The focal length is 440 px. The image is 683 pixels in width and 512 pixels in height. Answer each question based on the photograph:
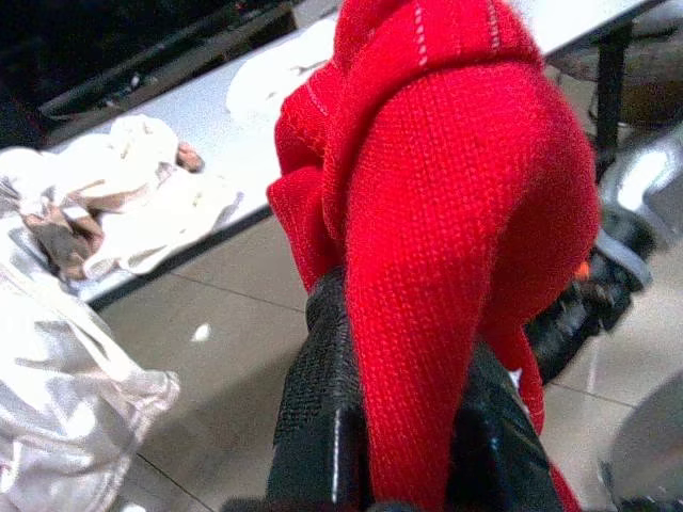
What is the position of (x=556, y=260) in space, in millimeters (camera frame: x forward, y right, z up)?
(71, 35, 0)

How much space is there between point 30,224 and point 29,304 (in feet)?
0.294

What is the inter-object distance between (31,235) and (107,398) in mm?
180

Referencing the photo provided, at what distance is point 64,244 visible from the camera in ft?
1.367

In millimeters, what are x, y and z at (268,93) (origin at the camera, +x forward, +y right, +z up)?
(708, -125, 281)

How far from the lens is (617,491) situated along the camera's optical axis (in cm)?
47.4

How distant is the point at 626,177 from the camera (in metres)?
0.292

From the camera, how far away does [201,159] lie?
0.566m

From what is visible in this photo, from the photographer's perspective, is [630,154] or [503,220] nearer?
[503,220]

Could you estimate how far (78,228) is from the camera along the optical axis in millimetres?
455

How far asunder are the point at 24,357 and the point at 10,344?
16 mm

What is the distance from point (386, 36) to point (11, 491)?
45.2 cm

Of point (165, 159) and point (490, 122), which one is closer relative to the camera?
point (490, 122)

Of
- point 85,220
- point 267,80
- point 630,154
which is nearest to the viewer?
point 630,154

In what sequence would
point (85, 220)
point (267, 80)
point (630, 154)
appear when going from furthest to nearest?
1. point (267, 80)
2. point (85, 220)
3. point (630, 154)

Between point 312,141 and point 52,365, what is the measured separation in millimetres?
410

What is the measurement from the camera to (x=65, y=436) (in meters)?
0.375

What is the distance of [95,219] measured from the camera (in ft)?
1.568

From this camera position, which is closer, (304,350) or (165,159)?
(304,350)

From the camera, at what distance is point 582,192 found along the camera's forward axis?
0.202ft

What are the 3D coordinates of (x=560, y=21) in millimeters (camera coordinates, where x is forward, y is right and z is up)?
(546, 282, 313)

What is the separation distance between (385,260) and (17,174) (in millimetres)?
587

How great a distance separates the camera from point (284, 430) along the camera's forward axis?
6.1 cm
